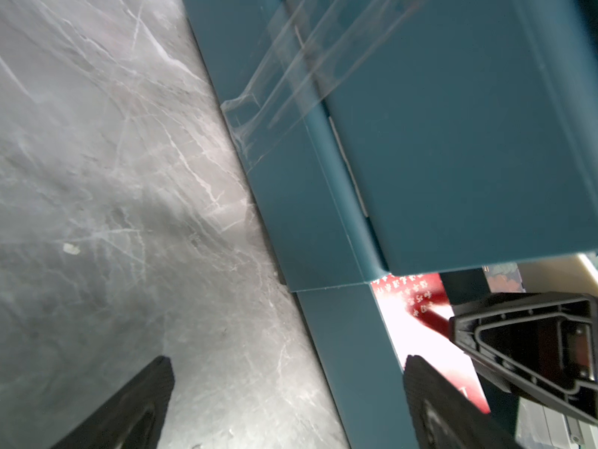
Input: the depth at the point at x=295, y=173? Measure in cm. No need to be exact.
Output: 13 centimeters from the camera.
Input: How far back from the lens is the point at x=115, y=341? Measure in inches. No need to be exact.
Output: 4 inches from the camera.
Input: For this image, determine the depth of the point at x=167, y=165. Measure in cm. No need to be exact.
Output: The point at x=167, y=165 sits about 14 centimeters away.
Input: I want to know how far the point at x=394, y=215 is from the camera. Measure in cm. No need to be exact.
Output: It's about 10 centimeters away.
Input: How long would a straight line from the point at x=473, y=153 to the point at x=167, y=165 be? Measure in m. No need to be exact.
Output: I'd say 0.14 meters.
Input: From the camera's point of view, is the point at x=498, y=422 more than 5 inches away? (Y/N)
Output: Y
